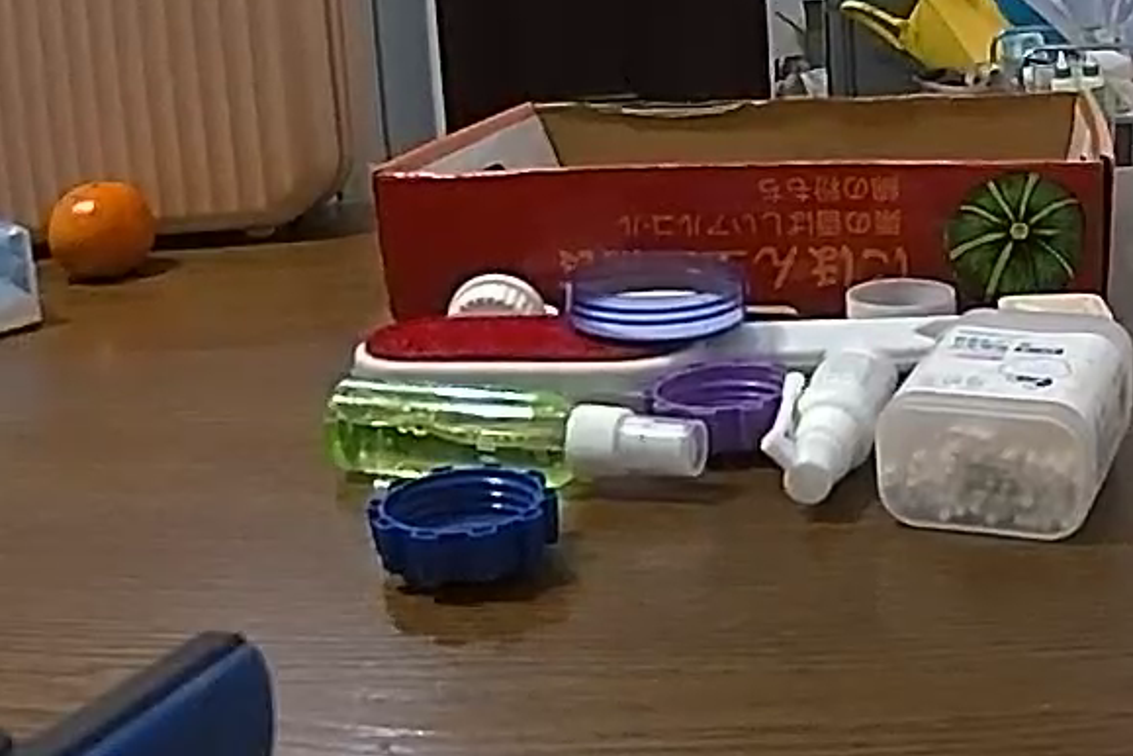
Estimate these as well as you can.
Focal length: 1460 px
For the red cardboard box at column 981, row 194 to get to the blue-rimmed lid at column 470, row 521, it must be dragged across the image to the left.
The horizontal direction the blue-rimmed lid must move in the image to reach the small white bottle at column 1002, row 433 is right.
Along the image's vertical axis, the red cardboard box at column 981, row 194 is displaced from the small white bottle in this direction: up.
